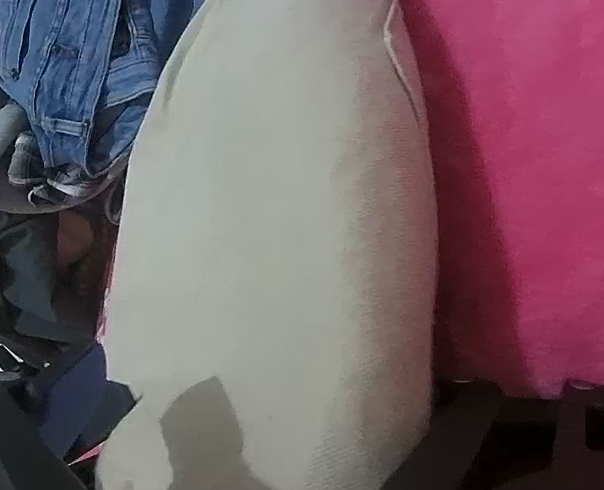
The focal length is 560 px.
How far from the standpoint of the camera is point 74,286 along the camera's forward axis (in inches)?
25.83

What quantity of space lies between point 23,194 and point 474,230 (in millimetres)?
571

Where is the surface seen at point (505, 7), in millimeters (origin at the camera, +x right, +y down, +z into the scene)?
(54, -60, 130)

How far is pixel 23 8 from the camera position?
50.1 cm

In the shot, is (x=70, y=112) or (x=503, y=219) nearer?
(x=503, y=219)

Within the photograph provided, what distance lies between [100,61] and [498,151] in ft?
1.51

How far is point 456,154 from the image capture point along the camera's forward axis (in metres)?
0.14

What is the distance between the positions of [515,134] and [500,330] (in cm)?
4.5

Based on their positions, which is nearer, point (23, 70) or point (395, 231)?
point (395, 231)

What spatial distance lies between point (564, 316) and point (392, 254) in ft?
0.13

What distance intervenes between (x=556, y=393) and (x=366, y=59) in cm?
8.6

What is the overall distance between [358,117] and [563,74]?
1.90 inches

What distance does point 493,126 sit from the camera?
0.13m

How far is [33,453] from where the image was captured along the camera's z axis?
0.07m

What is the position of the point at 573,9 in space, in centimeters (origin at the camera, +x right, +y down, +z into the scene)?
(6.4, -5.2, 11.0)

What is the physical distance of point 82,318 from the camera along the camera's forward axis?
64.7 cm

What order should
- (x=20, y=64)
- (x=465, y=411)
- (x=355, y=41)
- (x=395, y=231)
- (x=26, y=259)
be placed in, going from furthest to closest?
1. (x=26, y=259)
2. (x=20, y=64)
3. (x=355, y=41)
4. (x=395, y=231)
5. (x=465, y=411)

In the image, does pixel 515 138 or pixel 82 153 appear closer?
pixel 515 138

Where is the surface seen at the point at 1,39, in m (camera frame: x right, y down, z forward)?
(-0.328, -0.227, 0.527)

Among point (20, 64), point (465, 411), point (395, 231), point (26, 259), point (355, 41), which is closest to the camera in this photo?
point (465, 411)

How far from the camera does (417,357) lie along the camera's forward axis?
3.86 inches

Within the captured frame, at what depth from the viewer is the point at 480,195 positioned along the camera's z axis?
0.13m

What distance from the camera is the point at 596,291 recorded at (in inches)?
3.93
